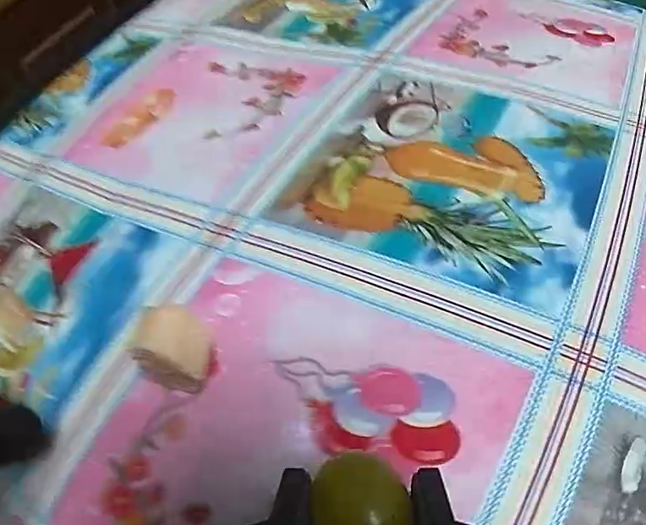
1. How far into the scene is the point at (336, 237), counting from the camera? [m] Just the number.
0.196
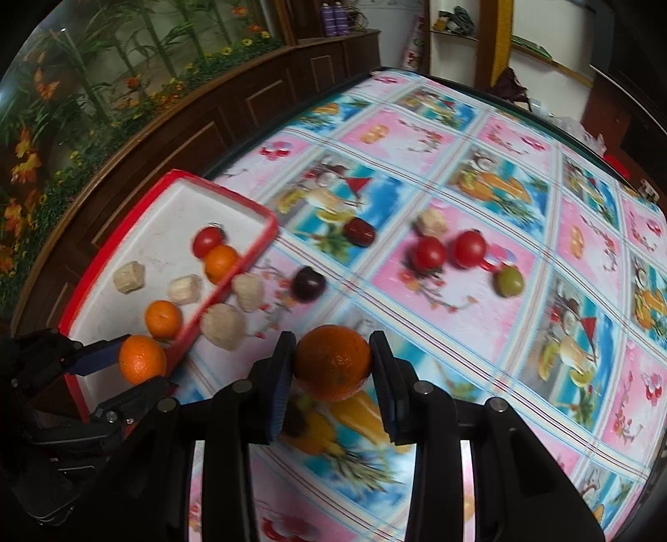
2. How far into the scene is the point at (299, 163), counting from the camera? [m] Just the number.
0.285
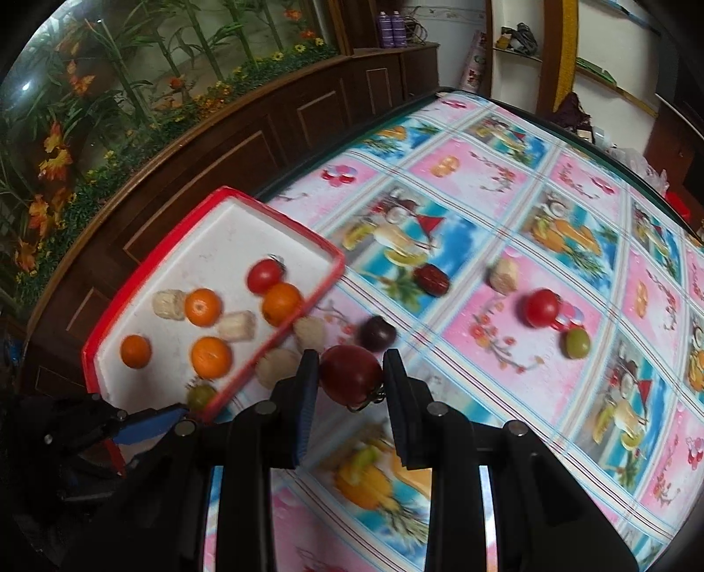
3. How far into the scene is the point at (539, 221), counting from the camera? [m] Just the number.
0.234
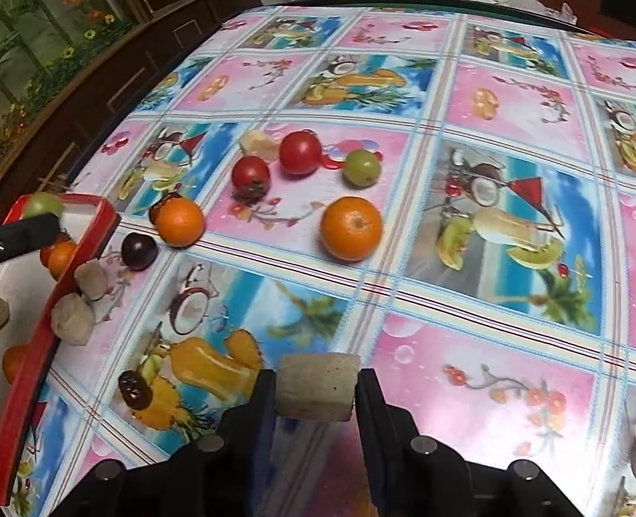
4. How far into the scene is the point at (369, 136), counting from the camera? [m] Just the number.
0.247
